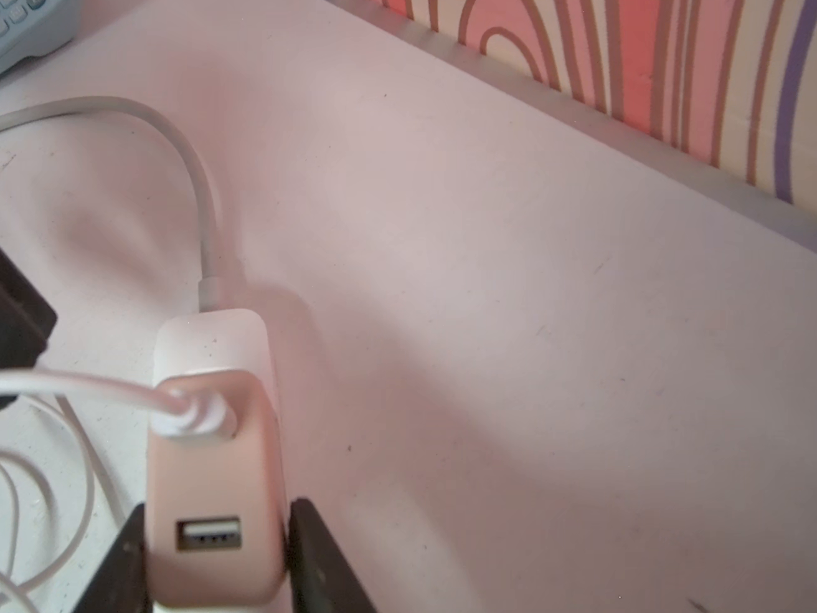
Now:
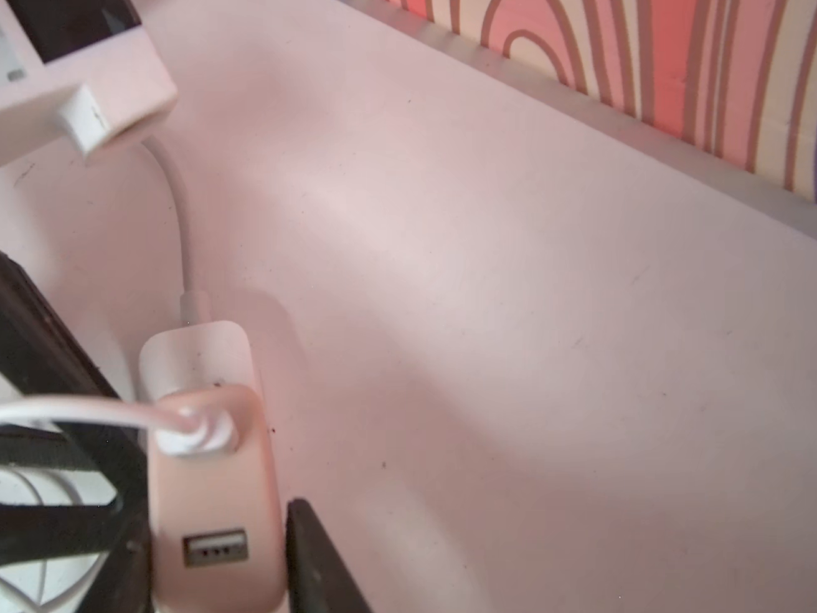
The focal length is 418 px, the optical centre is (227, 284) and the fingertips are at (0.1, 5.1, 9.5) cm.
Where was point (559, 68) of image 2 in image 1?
[533, 64]
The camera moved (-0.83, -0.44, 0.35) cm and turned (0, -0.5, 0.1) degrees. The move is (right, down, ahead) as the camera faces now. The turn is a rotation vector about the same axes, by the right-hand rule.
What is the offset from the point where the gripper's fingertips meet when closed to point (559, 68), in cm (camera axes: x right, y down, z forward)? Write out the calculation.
In image 1: (533, 64)
Lens distortion: small
Without the rotation = (533, 64) rotated by (0, 0.5, -0.1) degrees = (538, 62)
Parallax in x = 538 - 559 = -21 px
Pixels from centre = 538 - 227 = 311 px
Depth = (focal length * move right - pixels from centre * move ahead) / parallax = (418 * (-0.83) - 311 * 0.35) / (-21) = (-346.94 - 108.85) / (-21) = -455.79 / (-21) = 21.7 cm
Right of the camera ≈ 17.4 cm
Down from the camera ≈ -10.5 cm
From the fingertips = (right, down, depth) - fingertips = (17.4, -10.5, 21.7) - (0.1, 5.1, 9.5) = (17.3, -15.6, 12.2) cm
Would closing now pinch that exact spot? no
